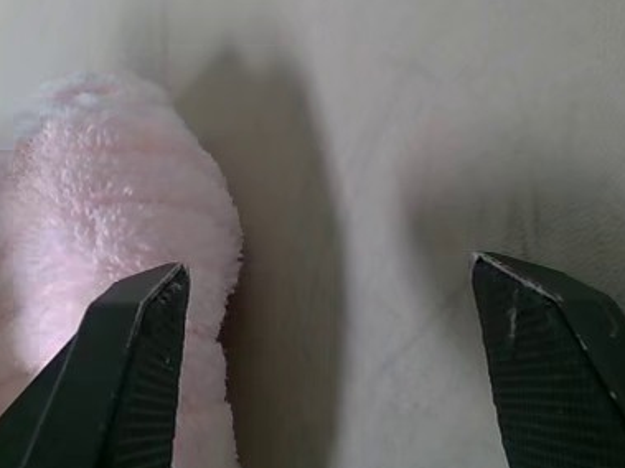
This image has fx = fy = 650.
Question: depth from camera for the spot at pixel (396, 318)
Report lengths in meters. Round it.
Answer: 0.11 m

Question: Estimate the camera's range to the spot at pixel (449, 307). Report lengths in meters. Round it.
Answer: 0.11 m

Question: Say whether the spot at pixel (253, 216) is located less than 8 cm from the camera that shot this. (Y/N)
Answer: N

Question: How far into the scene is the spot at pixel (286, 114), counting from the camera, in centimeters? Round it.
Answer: 14 cm

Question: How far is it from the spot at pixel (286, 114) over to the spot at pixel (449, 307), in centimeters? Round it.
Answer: 6 cm

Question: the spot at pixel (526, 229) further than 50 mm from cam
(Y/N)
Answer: Y

